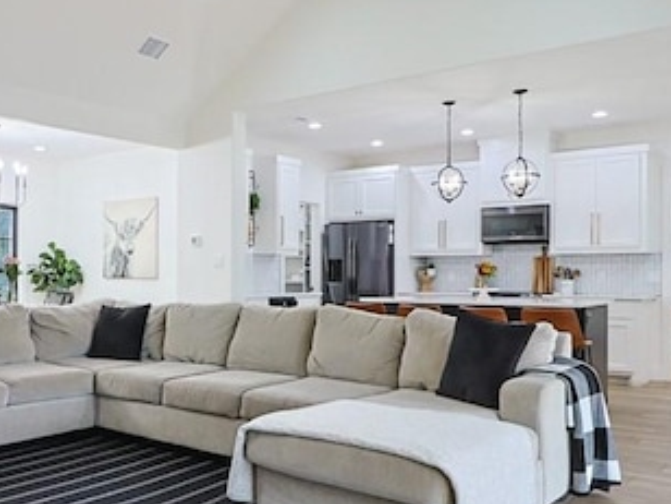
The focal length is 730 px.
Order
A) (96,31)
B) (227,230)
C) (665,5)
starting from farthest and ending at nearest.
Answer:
1. (227,230)
2. (96,31)
3. (665,5)

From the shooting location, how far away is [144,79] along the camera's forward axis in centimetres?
689

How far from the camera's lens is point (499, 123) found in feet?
28.5

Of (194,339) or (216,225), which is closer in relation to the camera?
(194,339)

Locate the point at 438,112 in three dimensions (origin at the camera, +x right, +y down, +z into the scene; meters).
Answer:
(1.04, -1.44, 7.96)

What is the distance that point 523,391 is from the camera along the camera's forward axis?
10.9 feet

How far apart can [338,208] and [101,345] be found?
5.44 metres

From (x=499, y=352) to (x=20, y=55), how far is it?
15.1 feet

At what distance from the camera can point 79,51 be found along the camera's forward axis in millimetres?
6200

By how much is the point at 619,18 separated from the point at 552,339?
2505 millimetres

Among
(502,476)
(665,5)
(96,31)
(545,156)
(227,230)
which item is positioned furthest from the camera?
(545,156)

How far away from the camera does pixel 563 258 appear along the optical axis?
29.8ft

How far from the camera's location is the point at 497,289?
9394mm

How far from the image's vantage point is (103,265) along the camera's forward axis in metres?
9.61

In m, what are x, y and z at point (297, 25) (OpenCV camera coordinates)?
(-0.37, -2.03, 6.75)

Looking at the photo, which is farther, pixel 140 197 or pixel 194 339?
pixel 140 197

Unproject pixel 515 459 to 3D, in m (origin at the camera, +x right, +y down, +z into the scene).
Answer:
(0.70, 0.83, 2.98)

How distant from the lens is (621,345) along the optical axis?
8.10 meters

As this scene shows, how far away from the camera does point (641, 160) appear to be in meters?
8.21

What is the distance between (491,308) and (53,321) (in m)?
3.54

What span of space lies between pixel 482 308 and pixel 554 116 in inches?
120

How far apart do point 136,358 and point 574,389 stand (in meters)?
3.06
